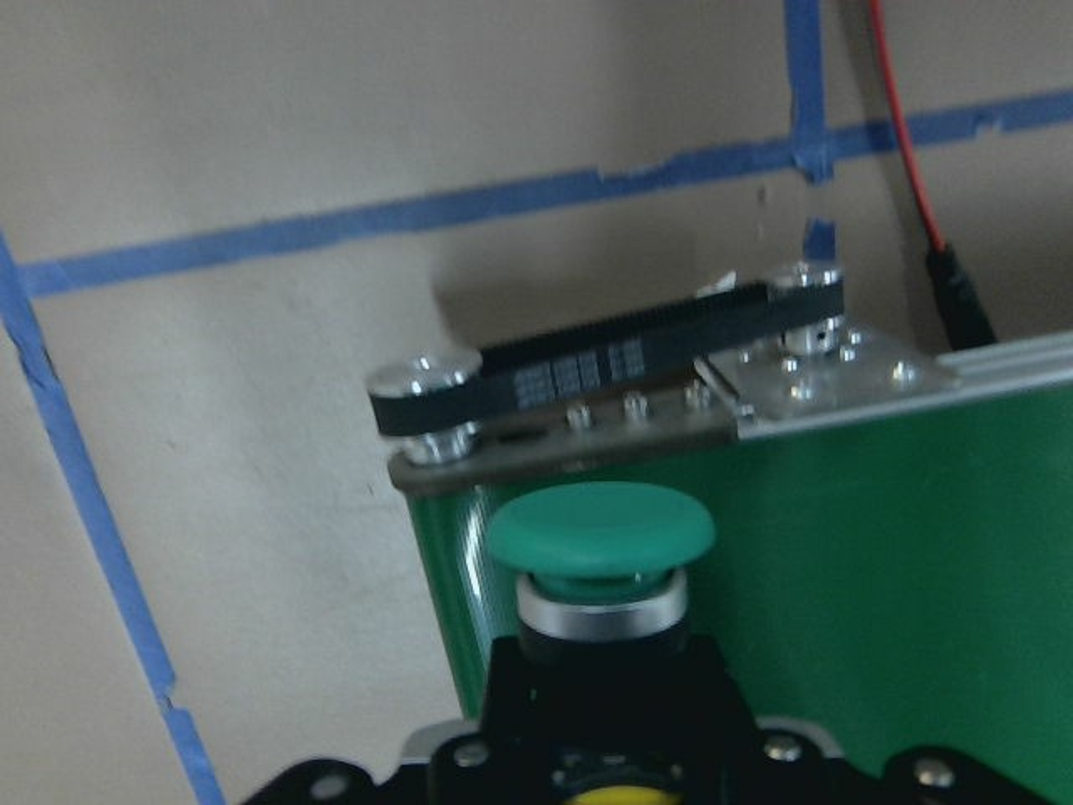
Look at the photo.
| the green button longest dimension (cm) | 4 |
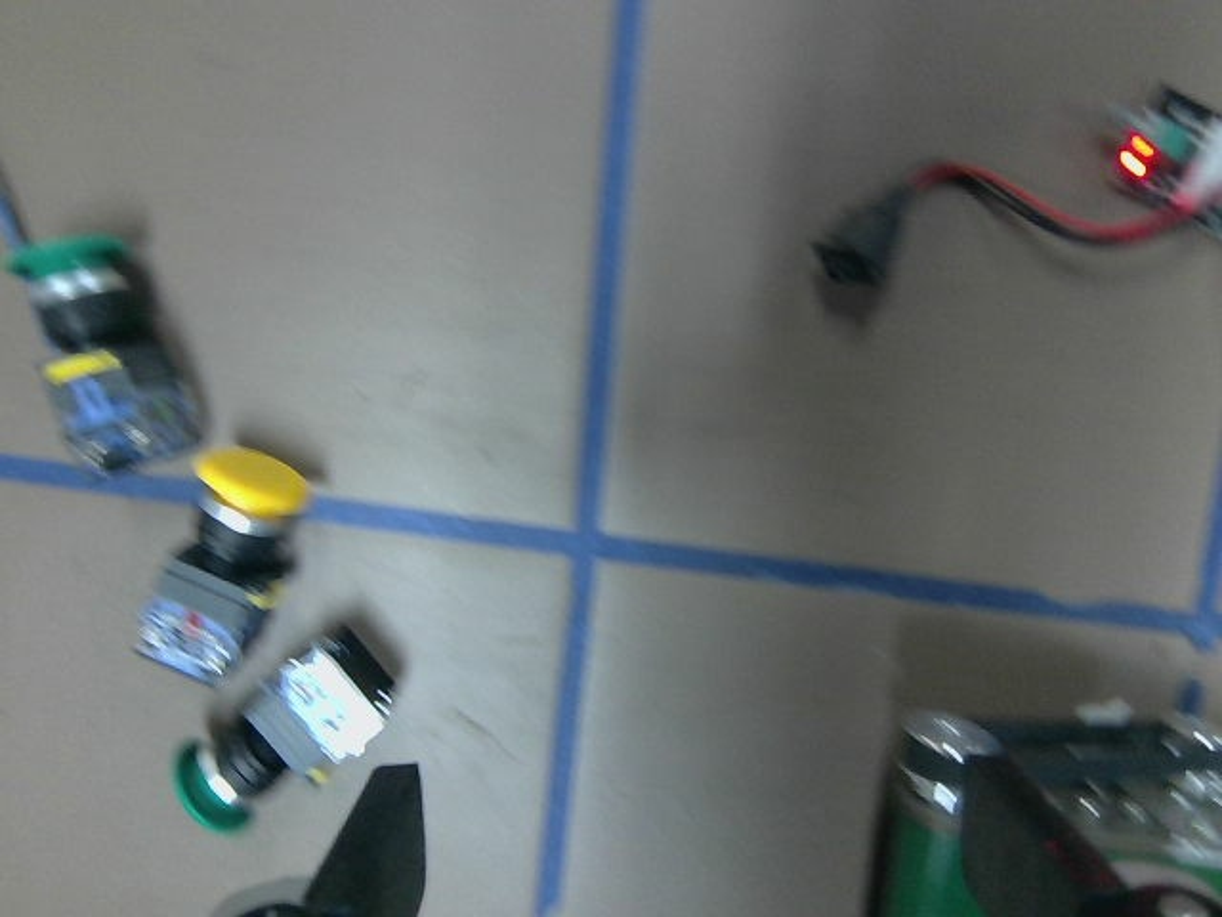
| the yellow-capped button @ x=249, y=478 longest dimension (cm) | 4 |
